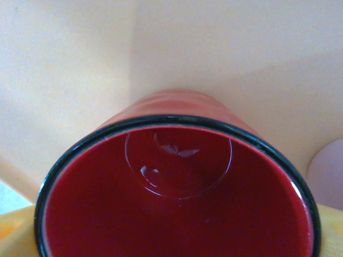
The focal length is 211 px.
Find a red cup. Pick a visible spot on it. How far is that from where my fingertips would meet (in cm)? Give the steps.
Where the fingertips would meet: at (172, 208), depth ≈ 9.3 cm
Red cup: at (177, 176), depth ≈ 14.1 cm
Ahead = object depth - fingertip depth = 14.1 - 9.3 = 4.8 cm
Right of the fingertips ≈ 0.4 cm
Down from the fingertips ≈ -0.3 cm
Total distance = √(ahead² + right² + down²) = √(4.8² + 0.4² + (-0.3)²) = 4.8 cm
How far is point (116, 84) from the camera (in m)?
0.139
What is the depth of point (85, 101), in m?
0.144
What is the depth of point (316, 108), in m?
0.131
